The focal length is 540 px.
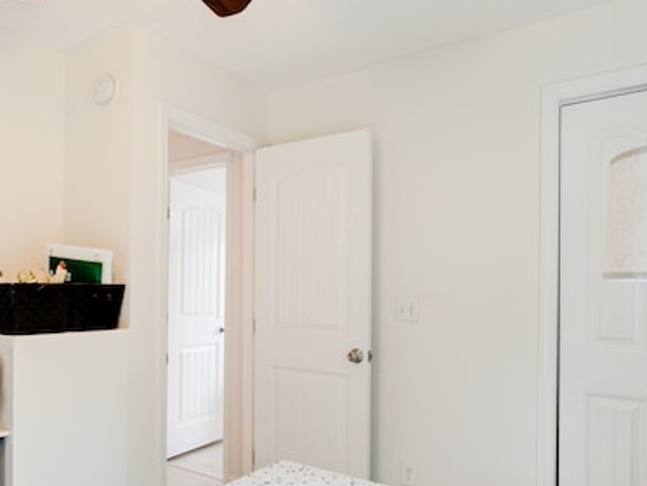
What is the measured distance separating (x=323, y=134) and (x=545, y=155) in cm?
111

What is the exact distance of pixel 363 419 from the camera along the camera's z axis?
2513 millimetres

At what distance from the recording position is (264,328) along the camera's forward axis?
9.36 ft

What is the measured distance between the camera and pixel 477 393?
240 centimetres

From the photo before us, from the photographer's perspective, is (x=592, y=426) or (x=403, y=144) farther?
(x=403, y=144)

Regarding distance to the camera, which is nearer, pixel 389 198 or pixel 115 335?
pixel 115 335

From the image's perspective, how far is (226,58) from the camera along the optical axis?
8.83 ft

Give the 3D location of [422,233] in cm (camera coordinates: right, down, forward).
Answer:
(46, -4, 260)

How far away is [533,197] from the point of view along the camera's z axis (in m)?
2.36

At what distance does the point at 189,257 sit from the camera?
3924mm

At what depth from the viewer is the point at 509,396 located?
2.33 m

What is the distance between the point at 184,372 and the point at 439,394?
2068 mm

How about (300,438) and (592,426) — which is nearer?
(592,426)

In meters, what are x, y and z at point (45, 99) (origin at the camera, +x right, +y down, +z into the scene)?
(-1.33, -0.68, 2.53)

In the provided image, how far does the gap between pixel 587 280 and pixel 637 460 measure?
0.73 metres

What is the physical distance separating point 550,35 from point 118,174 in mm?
1916

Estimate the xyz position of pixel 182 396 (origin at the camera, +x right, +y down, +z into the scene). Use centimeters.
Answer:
(-104, 113, 379)

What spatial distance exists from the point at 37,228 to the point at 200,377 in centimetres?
193

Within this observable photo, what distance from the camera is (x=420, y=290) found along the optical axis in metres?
2.58

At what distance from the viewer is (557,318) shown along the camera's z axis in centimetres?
232

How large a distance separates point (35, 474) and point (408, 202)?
77.8 inches
